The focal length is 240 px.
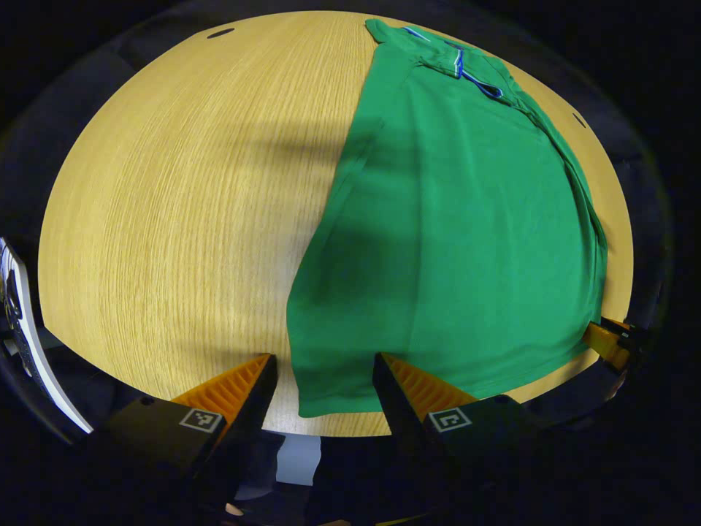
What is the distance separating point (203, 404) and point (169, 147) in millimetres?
202

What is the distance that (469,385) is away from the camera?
143 millimetres

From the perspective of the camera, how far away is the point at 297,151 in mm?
140

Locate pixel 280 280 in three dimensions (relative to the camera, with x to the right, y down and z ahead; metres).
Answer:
(-0.043, 0.012, 0.138)

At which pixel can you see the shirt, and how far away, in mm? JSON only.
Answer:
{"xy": [448, 233], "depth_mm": 146}

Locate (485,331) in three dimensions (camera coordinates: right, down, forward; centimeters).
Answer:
(10.1, 5.6, 14.5)

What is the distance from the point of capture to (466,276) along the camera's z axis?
14.6 centimetres

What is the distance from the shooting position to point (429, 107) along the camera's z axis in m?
0.152

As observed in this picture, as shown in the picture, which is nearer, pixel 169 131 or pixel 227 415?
pixel 227 415

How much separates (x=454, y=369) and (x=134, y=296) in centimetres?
25.3

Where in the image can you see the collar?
(448, 59)

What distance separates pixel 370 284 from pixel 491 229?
0.102 m

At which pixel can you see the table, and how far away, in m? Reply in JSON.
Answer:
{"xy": [172, 204], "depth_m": 0.128}

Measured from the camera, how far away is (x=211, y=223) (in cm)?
13.3

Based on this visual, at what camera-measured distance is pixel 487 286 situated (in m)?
0.147

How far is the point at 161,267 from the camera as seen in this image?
0.126 m

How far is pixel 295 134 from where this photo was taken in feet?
0.460

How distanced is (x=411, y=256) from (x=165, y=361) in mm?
206
